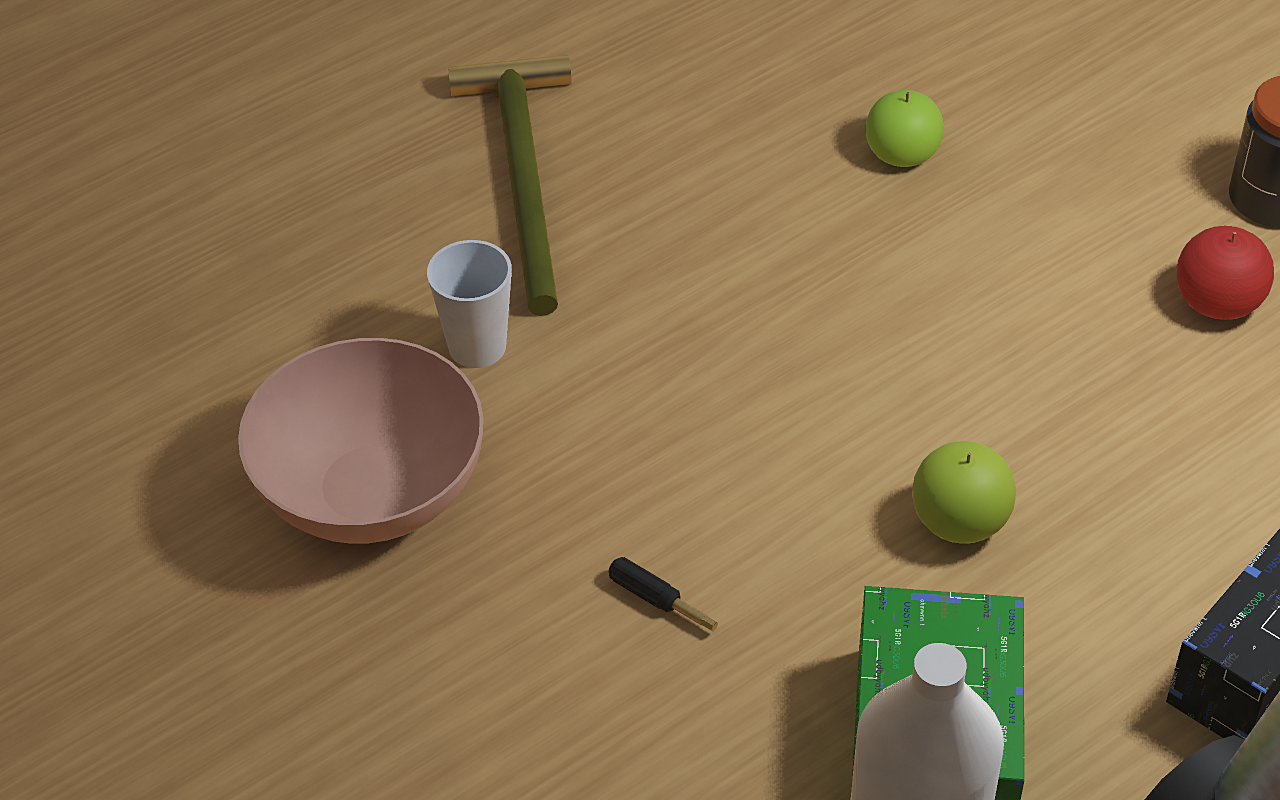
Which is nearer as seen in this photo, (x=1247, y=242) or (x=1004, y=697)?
(x=1004, y=697)

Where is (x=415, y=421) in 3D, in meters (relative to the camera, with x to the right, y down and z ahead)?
(-0.178, 0.017, 1.869)

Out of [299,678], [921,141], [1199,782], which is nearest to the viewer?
[1199,782]

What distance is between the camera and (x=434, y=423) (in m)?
1.86

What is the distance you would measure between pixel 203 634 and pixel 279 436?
0.17m

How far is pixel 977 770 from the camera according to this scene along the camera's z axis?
1.39m

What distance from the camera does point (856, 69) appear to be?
2157mm

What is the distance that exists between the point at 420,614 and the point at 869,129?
60.8 centimetres

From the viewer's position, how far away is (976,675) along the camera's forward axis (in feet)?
5.32

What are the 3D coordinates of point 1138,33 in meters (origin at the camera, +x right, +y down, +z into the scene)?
(0.463, -0.340, 2.182)

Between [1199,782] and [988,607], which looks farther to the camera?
[988,607]

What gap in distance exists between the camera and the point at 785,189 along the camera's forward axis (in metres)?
2.06

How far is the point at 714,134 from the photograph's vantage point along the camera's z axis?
82.81 inches

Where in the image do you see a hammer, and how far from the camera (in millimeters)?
[521,157], 2052 millimeters

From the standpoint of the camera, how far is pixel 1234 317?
1921mm

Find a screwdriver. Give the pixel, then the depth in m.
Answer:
(655, 590), 1.752 m

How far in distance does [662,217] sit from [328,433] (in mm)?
366

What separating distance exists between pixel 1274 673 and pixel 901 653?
0.26 metres

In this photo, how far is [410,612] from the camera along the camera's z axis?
176.7 cm
